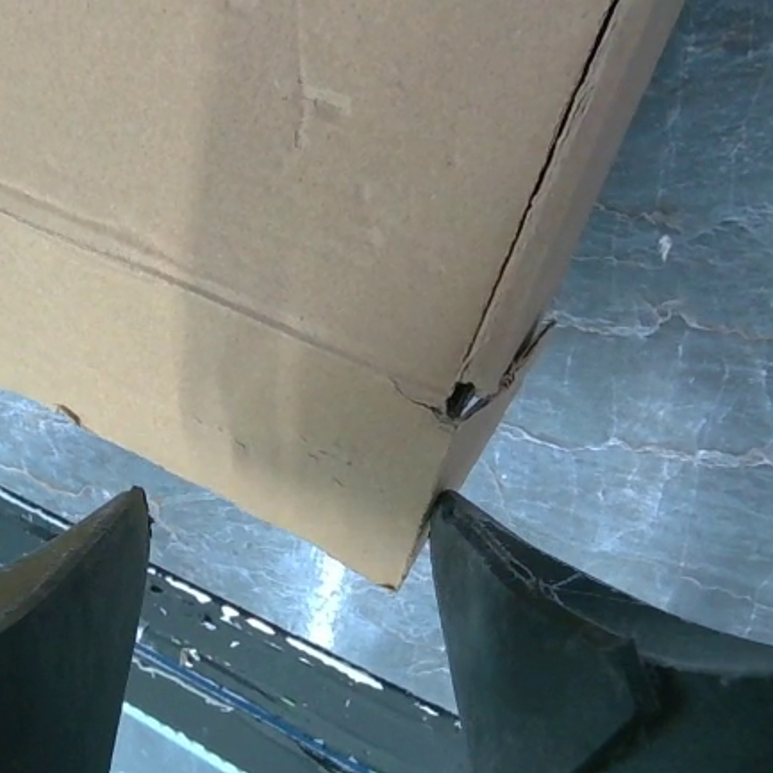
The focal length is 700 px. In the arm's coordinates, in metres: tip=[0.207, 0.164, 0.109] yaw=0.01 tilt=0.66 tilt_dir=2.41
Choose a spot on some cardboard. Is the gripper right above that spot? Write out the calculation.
Cardboard: at (256, 232)
Where the gripper would land: (305, 490)
Offset right in the image: about -0.009 m
Offset up in the image: about 0.057 m
Image right, in the arm's axes = (cos(yaw), sin(yaw)) = (cos(0.01), sin(0.01)) = (1.000, 0.010)
Image up, in the arm's axes = (-sin(yaw), cos(yaw)) = (-0.010, 1.000)
Move = offset right * image right + offset up * image up = -0.009 * (1.000, 0.010) + 0.057 * (-0.010, 1.000) = (-0.010, 0.057) m
Target = tip + move = (0.207, 0.164) + (-0.010, 0.057) = (0.197, 0.221) m
Length of the move = sqrt((-0.010)^2 + 0.057^2) = 0.058 m
Lined up (within 0.02 m)? 0.058 >= 0.02, so no
